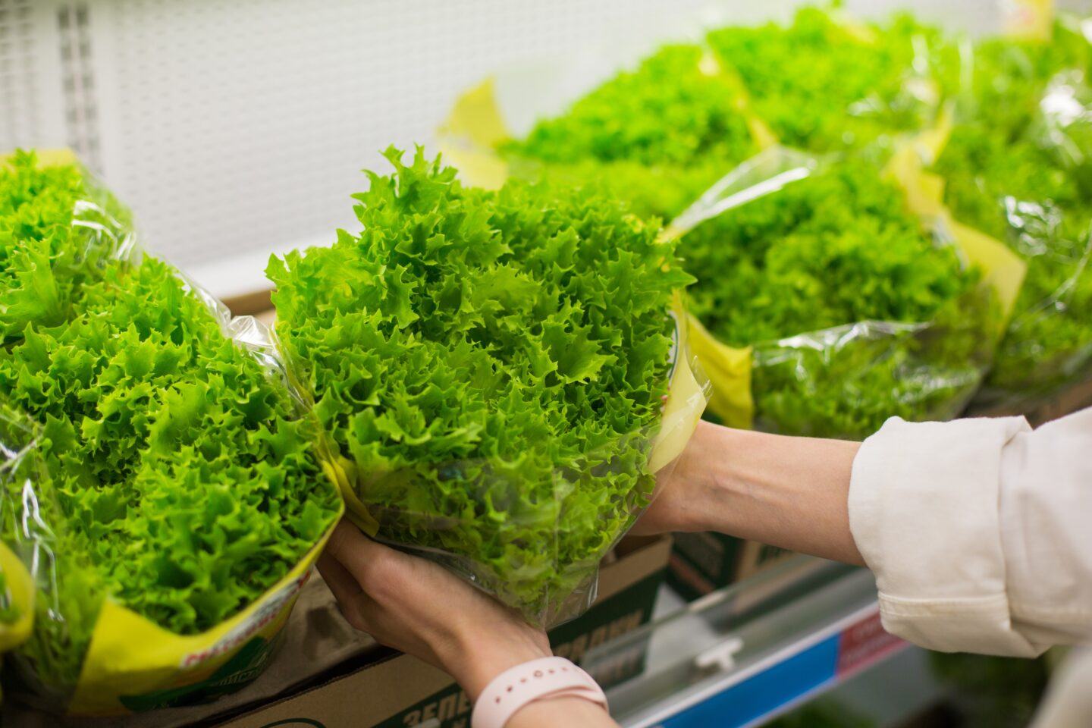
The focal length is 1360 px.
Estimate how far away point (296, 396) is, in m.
0.70
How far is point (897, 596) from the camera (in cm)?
73.5
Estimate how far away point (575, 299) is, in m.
0.75
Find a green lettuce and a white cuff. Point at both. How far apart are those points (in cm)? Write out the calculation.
Green lettuce: at (487, 371), depth ≈ 70.3 cm
White cuff: at (938, 533), depth ≈ 71.6 cm
Offset in the image plane ≈ 25.2 cm
Depth offset = 71.6 - 70.3 = 1.3 cm
Total distance = √(offset in the image plane² + depth offset²) = √(25.2² + 1.3²) = 25.2 cm
